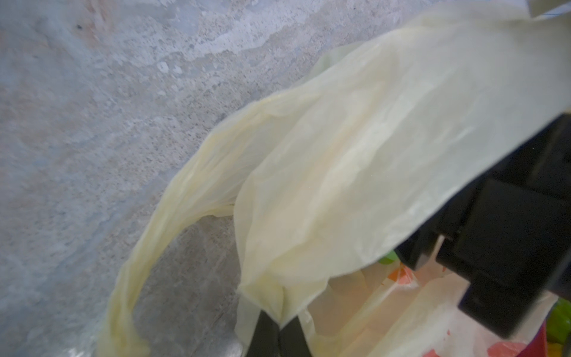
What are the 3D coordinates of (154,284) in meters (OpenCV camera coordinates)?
(-0.063, 0.048, 0.098)

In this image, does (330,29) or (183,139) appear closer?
(183,139)

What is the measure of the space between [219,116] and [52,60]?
0.253ft

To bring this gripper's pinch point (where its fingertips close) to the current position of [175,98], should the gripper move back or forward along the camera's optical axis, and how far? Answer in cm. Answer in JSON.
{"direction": "forward", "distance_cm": 2.1}

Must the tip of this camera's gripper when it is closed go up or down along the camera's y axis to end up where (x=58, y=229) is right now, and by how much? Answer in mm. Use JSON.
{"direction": "up", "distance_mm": 30}

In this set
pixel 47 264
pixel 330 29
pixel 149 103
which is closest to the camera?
pixel 47 264

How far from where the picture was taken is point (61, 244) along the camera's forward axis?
0.282 ft

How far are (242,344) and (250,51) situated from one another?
17.4cm

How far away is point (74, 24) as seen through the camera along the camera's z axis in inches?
3.93

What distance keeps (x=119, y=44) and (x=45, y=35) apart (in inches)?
1.11

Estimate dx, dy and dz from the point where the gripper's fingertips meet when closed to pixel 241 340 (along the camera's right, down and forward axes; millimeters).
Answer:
(-23, 33, 16)

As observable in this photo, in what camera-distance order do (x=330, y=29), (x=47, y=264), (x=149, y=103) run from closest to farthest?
(x=47, y=264) < (x=149, y=103) < (x=330, y=29)

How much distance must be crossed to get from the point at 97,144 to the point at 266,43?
123 mm

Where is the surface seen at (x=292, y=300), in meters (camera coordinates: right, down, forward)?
(0.004, 0.047, 0.084)

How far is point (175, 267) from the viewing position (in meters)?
0.103

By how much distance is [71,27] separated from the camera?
0.325ft

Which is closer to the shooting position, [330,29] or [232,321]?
[232,321]

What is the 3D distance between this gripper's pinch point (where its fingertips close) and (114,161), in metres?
0.102

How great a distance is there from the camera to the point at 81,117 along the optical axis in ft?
0.314

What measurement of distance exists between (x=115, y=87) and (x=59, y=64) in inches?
0.89

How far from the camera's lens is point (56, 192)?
0.289 feet

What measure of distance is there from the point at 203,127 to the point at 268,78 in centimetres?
6.0

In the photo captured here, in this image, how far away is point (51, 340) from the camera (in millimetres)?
81

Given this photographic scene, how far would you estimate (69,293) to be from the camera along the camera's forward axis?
85 mm

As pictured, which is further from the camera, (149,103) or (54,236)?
(149,103)

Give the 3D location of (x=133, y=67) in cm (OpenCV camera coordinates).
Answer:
(-8.1, -5.7, 10.9)

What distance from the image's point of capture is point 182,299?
10.2 cm
